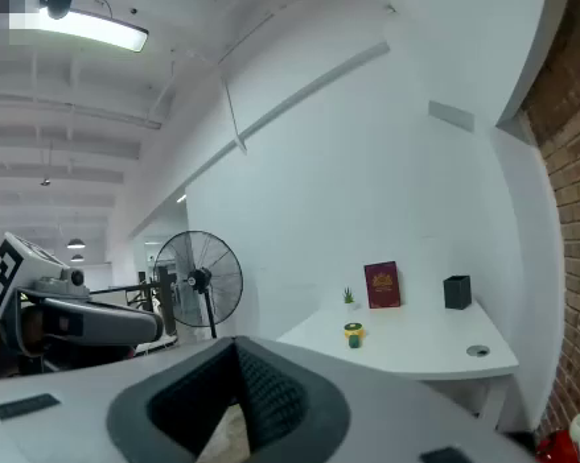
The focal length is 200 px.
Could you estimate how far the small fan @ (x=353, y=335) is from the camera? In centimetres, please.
Roughly 65.6 centimetres
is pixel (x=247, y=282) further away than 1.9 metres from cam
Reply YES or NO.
NO
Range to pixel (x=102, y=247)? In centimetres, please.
Roughly 369.6 centimetres
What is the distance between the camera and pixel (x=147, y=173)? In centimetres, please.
Roughly 245.3 centimetres
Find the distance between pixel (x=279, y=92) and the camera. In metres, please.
Roughly 1.248 metres
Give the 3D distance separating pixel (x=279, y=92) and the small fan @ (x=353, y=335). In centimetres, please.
Roughly 147.2 centimetres
